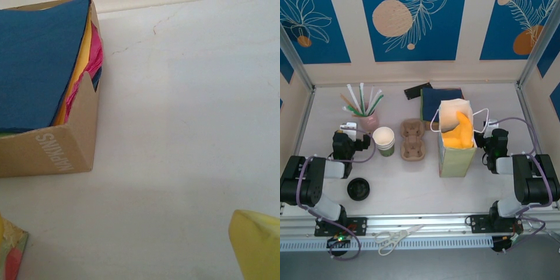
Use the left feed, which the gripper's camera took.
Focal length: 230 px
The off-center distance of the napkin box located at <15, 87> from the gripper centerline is 8 centimeters to the left.
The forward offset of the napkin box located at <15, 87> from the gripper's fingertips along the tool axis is 12 centimeters.
